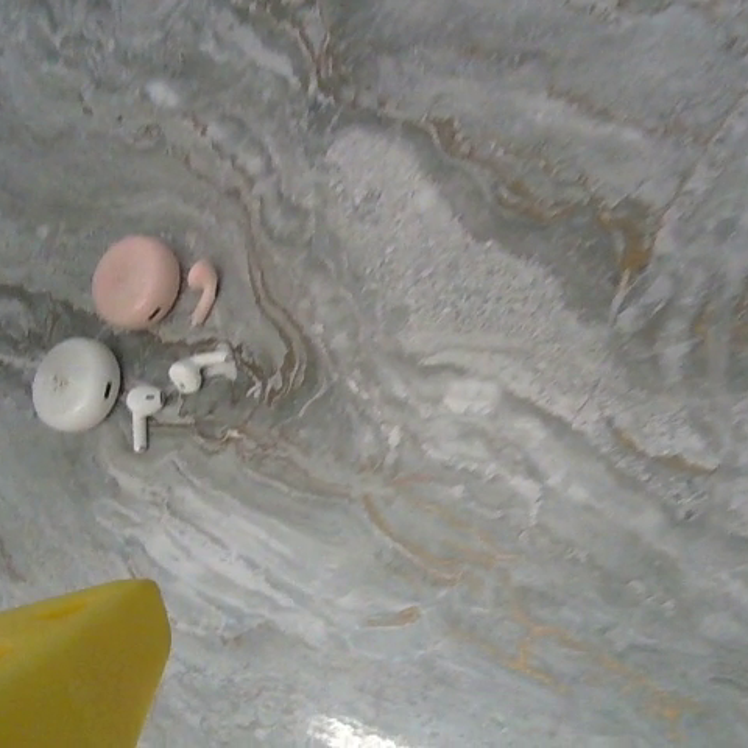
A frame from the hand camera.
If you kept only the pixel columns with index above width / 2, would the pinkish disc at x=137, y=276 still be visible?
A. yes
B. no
B.
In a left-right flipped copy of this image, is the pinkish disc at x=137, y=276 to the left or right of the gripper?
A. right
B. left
A.
